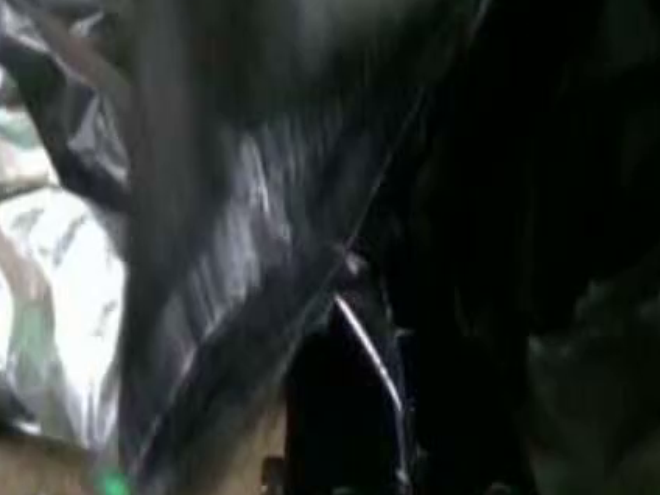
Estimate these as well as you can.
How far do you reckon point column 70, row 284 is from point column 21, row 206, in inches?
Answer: Approx. 1.1 inches
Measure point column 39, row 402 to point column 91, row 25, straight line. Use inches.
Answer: Approx. 5.6 inches
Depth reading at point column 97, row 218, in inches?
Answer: Approx. 11.1 inches
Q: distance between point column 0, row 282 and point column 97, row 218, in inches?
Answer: Approx. 1.5 inches
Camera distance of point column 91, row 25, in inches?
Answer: Approx. 13.9 inches
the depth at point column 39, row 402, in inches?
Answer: Approx. 11.0 inches
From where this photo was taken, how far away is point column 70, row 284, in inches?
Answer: Approx. 11.0 inches
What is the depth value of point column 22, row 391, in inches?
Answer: Approx. 10.9 inches
